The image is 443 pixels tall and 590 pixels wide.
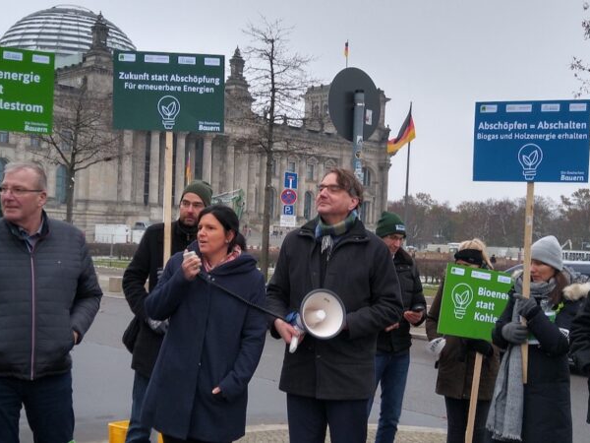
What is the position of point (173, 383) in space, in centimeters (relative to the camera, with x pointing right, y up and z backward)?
(-71, -94, -485)

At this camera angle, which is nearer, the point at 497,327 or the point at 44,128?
the point at 497,327

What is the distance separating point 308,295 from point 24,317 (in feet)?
5.66

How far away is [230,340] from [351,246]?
41.3 inches

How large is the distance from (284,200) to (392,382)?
62.8ft

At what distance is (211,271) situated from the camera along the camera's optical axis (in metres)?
4.95

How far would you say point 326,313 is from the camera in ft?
17.0

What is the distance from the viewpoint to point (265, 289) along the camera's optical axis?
5.39 m

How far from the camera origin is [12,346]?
16.3 feet

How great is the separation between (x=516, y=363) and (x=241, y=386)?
2.17 metres

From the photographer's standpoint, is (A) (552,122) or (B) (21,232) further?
(A) (552,122)

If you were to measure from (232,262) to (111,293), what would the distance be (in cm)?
2455

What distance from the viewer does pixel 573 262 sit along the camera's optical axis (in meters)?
15.2

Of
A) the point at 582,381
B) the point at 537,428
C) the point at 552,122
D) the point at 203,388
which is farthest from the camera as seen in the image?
the point at 582,381

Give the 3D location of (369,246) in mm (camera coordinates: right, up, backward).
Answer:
(483, -163, -5413)

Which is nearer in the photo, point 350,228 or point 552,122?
point 350,228

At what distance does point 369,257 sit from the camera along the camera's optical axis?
17.7 feet

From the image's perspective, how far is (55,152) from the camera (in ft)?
242

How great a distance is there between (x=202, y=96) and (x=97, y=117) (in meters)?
33.3

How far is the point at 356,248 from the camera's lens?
213 inches

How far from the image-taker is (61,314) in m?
5.17

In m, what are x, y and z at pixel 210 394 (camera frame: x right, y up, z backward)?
(-0.49, -1.00, -4.83)

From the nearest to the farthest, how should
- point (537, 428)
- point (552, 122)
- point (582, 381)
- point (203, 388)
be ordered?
point (203, 388), point (537, 428), point (552, 122), point (582, 381)
